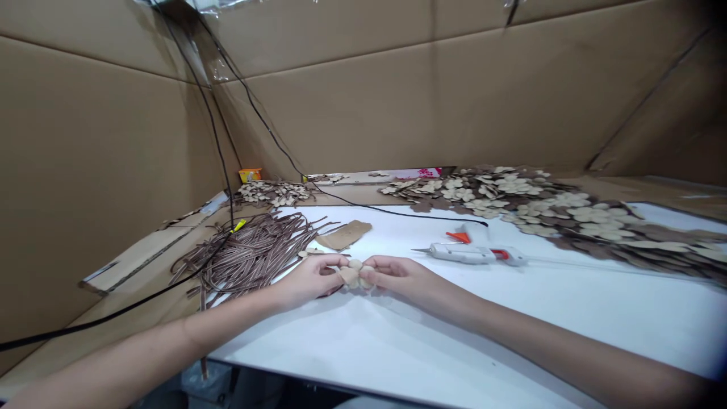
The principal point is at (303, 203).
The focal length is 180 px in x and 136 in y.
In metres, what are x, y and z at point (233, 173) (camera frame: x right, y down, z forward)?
(-0.248, -0.140, 0.637)

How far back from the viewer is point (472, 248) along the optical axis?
0.906 feet

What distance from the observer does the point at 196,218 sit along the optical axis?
1.802 feet

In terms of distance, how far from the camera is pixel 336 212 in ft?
1.537

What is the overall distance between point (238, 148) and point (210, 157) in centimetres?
10.9

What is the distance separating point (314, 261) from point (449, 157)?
573mm

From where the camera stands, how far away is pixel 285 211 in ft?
1.670

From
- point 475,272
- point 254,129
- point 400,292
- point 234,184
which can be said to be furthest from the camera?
point 234,184

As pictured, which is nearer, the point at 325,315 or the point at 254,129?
the point at 325,315

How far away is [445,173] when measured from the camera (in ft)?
1.824

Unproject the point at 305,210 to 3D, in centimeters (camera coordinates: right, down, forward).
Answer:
(0.8, 2.4, 50.7)

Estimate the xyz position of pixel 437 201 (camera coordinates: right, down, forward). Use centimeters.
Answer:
(33.5, -0.6, 44.5)

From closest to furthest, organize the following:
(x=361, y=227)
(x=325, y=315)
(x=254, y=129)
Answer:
(x=325, y=315), (x=361, y=227), (x=254, y=129)

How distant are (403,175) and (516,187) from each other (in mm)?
285

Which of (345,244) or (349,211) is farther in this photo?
(349,211)

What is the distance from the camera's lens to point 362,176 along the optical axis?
0.708m

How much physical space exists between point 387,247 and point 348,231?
0.084m

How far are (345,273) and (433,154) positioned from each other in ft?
1.814

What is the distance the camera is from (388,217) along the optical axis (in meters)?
0.416

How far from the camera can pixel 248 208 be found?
53.8 centimetres

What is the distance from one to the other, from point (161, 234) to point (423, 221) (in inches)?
26.22

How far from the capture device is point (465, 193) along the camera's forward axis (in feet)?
1.405
